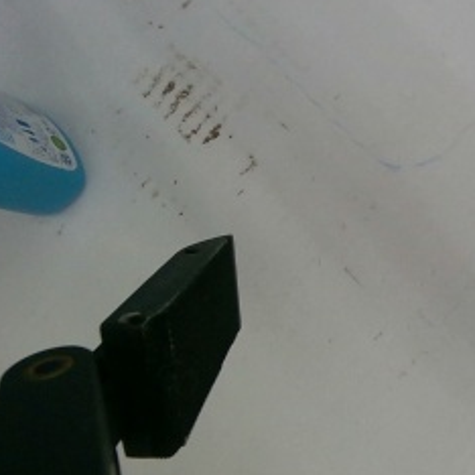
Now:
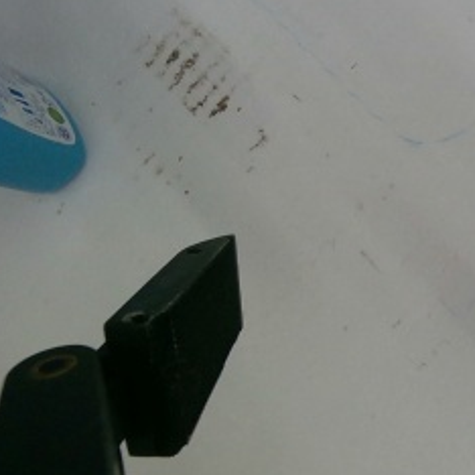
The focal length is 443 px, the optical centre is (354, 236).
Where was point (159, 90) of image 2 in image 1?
[155, 119]
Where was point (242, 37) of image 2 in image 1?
[234, 70]
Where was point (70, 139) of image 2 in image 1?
[71, 165]
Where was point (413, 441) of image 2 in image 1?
[394, 447]
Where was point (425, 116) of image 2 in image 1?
[403, 143]
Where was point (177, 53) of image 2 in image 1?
[173, 85]
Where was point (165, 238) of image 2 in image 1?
[160, 257]
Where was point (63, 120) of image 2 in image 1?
[65, 147]
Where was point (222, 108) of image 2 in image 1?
[214, 135]
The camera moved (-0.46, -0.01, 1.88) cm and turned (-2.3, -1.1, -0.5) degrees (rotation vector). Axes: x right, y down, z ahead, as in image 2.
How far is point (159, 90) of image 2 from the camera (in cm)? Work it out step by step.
Match in image 1: (155, 119)
Lens distortion: small
Corrected for the turn = (155, 119) rotated by (2.3, 1.1, 0.5) degrees = (164, 99)
Shift in y = 99 - 90 = 9 px, too small to triangulate
Estimated depth ≈ 27.3 cm
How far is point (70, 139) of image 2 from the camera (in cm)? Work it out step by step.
Match in image 1: (71, 165)
Lens distortion: small
Corrected for the turn = (71, 165) rotated by (2.3, 1.1, 0.5) degrees = (82, 145)
Shift in x = 82 - 70 = 12 px
Pixels from centre = 82 - 354 = -272 px
Depth = (focal length * move right - pixels from centre * move ahead) / shift = (443 * (-0.46) - (-272) * 1.88) / 12 = (-203.78 - (-511.36)) / 12 = 307.58 / 12 = 25.6 cm
